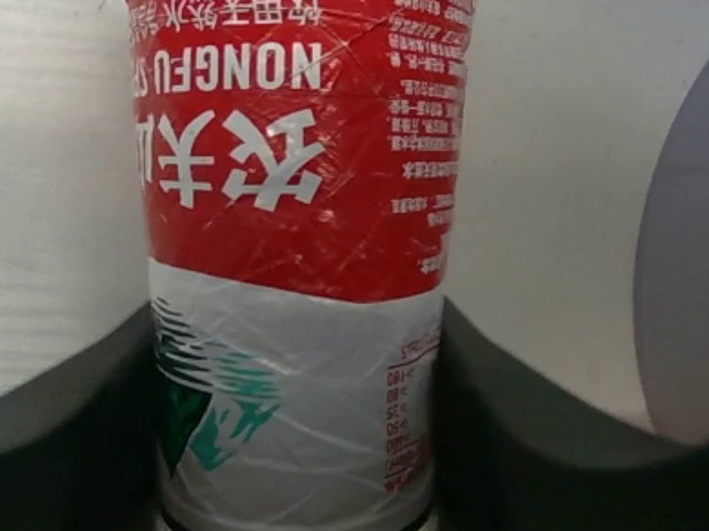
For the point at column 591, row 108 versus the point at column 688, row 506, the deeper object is the point at column 591, row 108.
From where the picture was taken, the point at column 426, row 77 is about 0.094 m away.
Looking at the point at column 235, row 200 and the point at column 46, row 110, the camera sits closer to the point at column 235, row 200.
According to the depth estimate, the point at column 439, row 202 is 0.103 m from the camera.
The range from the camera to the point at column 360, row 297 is 0.095 m.
